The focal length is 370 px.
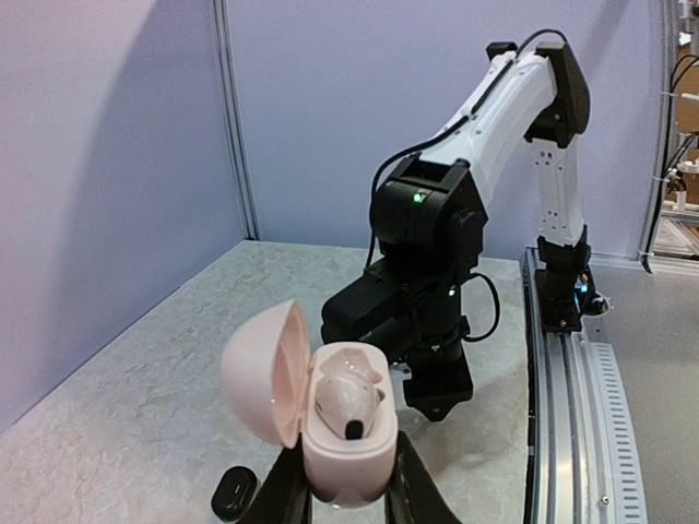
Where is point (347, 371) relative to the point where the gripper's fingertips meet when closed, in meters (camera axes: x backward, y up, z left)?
(0.014, 0.028, 0.000)

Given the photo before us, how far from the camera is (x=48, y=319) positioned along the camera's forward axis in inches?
19.38

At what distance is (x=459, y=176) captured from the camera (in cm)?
25.0

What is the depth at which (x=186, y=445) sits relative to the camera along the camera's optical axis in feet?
1.298

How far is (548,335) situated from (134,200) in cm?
80.0

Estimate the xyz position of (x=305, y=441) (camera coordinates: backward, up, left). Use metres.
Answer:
(-0.068, -0.037, 0.008)

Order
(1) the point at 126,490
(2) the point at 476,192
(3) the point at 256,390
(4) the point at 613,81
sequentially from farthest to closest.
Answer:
(4) the point at 613,81 → (1) the point at 126,490 → (2) the point at 476,192 → (3) the point at 256,390

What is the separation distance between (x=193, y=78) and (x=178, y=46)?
91mm

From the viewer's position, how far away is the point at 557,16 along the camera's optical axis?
551 millimetres

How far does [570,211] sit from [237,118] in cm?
81.9

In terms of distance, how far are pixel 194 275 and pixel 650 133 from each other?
109.0 centimetres

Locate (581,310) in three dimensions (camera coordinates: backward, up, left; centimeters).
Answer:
(-54.7, -9.1, -40.3)

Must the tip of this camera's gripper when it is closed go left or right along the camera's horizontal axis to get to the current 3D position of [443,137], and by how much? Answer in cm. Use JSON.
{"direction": "right", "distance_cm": 7.9}

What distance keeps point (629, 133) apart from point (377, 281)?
27.76 inches

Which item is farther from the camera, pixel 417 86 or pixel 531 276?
pixel 417 86

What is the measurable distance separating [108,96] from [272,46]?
41.7cm

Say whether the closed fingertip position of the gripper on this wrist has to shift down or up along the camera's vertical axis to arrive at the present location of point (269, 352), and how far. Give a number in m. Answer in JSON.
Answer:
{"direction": "up", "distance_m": 0.034}

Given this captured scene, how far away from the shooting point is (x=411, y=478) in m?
0.071

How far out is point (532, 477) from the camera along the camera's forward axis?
0.322m

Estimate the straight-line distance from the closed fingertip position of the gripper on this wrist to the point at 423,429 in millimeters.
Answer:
356

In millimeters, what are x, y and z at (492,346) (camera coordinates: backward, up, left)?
(-520, -134, -218)

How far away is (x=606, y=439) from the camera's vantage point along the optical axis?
33.1 cm

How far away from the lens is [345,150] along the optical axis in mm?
855

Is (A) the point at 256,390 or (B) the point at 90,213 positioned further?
(B) the point at 90,213

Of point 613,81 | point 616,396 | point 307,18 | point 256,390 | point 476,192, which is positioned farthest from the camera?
point 307,18

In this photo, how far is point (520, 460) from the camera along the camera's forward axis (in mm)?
339

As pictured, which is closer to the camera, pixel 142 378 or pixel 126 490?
pixel 126 490
